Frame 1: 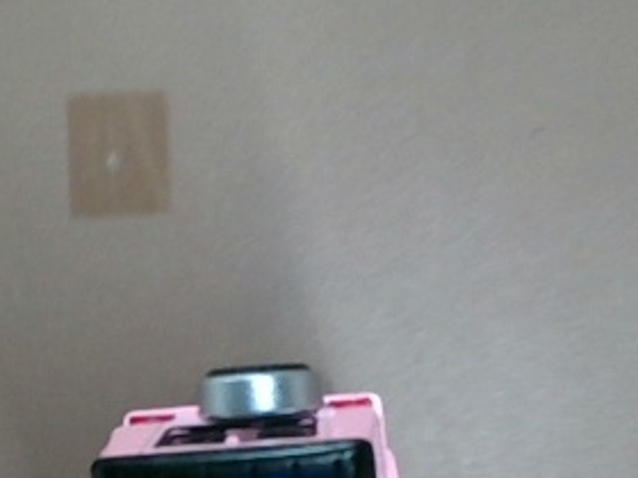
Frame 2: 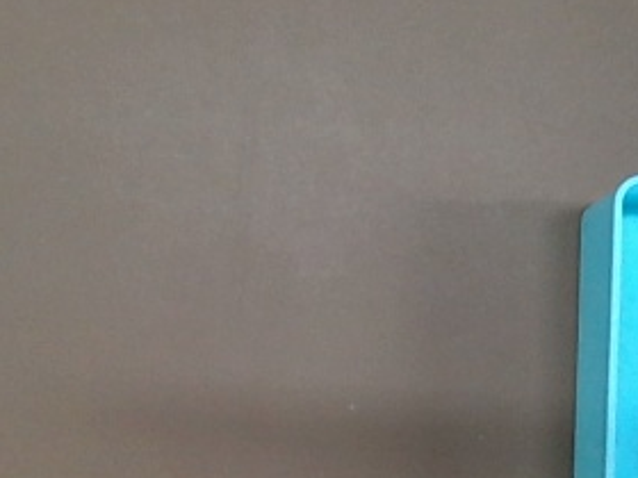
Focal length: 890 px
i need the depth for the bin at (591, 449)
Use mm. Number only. 509
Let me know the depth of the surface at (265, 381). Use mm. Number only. 572
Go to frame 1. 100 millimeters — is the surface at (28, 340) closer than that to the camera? Nope.
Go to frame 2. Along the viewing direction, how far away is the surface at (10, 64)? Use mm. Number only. 584
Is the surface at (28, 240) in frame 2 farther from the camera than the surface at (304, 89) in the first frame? Yep.
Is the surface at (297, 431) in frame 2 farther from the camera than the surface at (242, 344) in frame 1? Yep.
